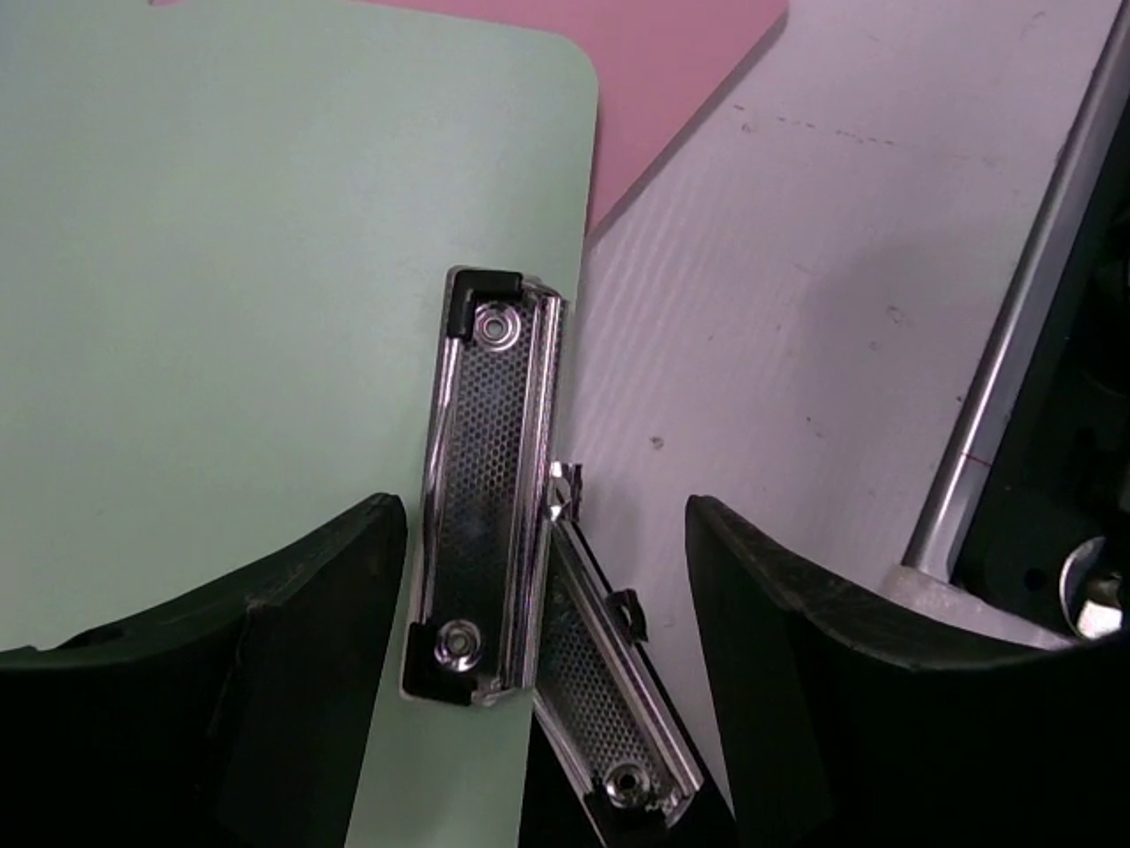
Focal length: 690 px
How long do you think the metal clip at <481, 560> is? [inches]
3.8 inches
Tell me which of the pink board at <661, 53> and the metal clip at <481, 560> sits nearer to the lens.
The metal clip
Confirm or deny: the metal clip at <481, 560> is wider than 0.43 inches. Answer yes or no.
Yes
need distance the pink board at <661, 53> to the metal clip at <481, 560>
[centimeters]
13.6 centimeters
